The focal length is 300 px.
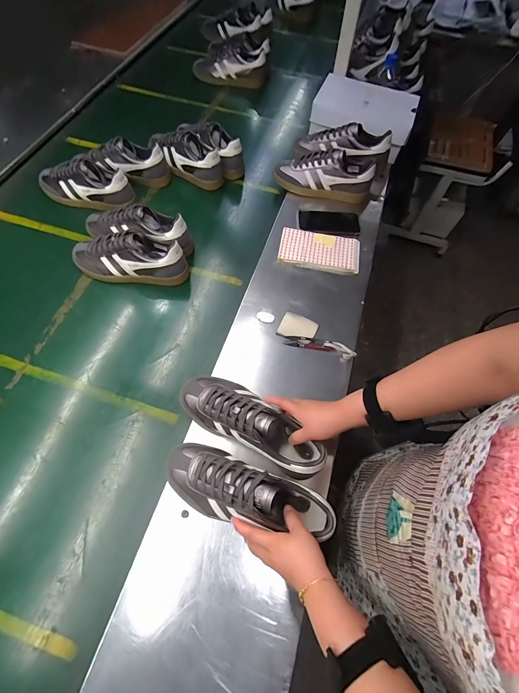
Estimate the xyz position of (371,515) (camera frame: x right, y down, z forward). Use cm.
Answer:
(14.7, 22.1, 39.7)

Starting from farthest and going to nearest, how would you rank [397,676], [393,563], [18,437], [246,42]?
[246,42]
[18,437]
[393,563]
[397,676]

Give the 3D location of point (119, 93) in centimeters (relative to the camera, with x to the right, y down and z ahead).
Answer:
(-51.0, -92.1, 110.6)

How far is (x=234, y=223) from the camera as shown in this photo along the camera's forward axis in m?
1.003

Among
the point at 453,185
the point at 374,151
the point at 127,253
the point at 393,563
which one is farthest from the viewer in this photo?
the point at 453,185

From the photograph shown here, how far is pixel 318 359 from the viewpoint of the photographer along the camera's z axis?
0.635m

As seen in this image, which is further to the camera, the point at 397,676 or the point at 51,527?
the point at 51,527

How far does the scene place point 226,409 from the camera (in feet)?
1.642

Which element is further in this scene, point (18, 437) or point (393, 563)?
point (18, 437)

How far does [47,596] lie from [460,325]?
1.927m

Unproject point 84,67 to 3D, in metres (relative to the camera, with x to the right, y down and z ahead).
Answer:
(-0.677, -1.080, 1.176)

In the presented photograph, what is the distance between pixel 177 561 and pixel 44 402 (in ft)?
1.319

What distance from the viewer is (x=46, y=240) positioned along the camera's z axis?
2.858 ft

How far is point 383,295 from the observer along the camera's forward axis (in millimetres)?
1624

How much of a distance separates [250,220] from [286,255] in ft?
1.021

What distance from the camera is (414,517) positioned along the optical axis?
1.002ft

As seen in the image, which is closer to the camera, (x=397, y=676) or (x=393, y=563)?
(x=397, y=676)

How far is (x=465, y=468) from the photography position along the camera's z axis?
0.206 metres

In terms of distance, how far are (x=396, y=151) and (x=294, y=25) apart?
103.9 centimetres

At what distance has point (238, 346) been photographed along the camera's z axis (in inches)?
25.98

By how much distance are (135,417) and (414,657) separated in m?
0.534

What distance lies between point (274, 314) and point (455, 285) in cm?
150.5

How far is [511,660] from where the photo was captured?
152mm
